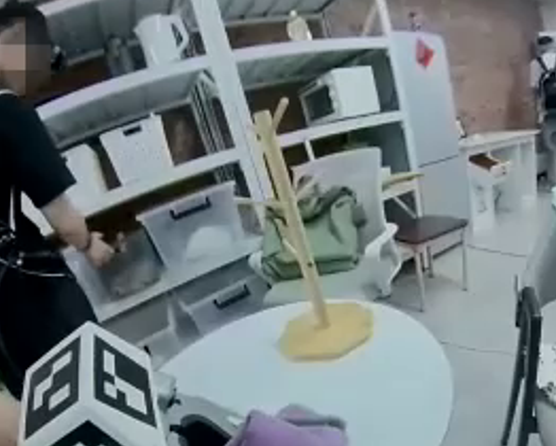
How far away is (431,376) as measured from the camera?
319 mm

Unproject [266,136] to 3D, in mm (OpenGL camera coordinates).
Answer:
(-16, 113, -432)

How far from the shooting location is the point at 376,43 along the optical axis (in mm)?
1731

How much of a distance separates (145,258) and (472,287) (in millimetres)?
1746

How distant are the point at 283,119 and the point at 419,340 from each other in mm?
1961

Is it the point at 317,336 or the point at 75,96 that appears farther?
the point at 75,96

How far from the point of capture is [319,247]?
1343 mm

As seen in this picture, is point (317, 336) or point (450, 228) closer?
point (317, 336)

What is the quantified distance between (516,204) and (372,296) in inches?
102.02

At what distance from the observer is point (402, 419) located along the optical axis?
273 millimetres

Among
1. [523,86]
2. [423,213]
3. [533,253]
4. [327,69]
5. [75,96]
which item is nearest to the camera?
[533,253]

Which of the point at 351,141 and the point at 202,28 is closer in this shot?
the point at 202,28

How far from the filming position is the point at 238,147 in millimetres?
1501

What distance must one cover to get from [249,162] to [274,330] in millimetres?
1084

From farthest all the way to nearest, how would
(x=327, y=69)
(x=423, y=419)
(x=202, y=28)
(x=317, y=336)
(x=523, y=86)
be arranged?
(x=523, y=86)
(x=327, y=69)
(x=202, y=28)
(x=317, y=336)
(x=423, y=419)

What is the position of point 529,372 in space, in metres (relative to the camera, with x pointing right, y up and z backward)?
(0.437, -0.238, -0.411)

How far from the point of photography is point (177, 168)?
1.407 m

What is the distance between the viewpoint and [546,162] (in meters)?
3.207

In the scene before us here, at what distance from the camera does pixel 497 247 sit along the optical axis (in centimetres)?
203.7

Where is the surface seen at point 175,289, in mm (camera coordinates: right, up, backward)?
(-483, -294, -1452)

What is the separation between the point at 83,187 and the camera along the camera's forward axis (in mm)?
1287

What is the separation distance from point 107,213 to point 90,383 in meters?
1.760

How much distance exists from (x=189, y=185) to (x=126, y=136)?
640 millimetres
